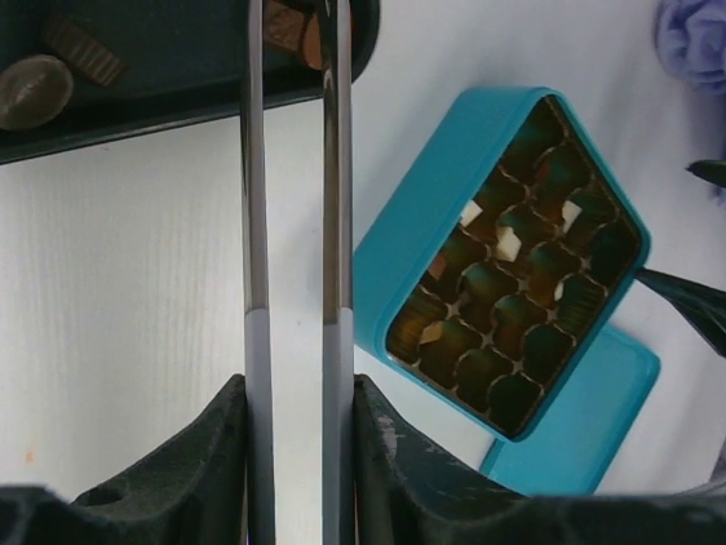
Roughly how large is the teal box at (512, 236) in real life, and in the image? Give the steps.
Physical size: about 18.2 cm
Opposite edges: (416, 382), (583, 132)
Size in pixels = sqrt((583 - 416)^2 + (382 - 132)^2) = 301 px
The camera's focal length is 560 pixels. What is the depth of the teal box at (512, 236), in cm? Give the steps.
Distance from the camera = focal length * physical size / size in pixels = 560 * 18.2 / 301 = 33.9 cm
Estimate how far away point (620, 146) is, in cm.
43.8
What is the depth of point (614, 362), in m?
0.531
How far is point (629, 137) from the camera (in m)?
0.440
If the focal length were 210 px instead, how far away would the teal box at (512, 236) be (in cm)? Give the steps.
Distance from the camera = focal length * physical size / size in pixels = 210 * 18.2 / 301 = 12.7 cm
